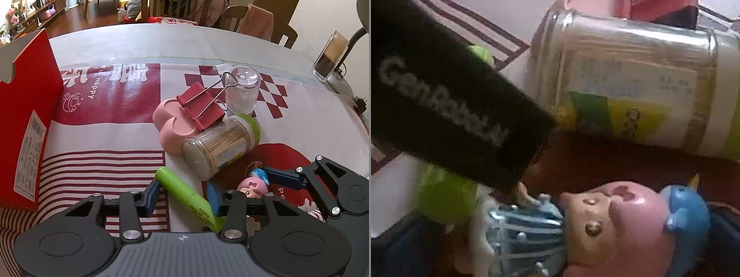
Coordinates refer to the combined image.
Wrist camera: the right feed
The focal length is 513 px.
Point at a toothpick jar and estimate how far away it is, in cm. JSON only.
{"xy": [656, 86], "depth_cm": 16.3}
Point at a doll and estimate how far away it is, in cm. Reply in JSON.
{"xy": [588, 243], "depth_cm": 12.3}
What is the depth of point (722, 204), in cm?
17.1
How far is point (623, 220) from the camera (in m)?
0.124
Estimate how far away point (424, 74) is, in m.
0.068
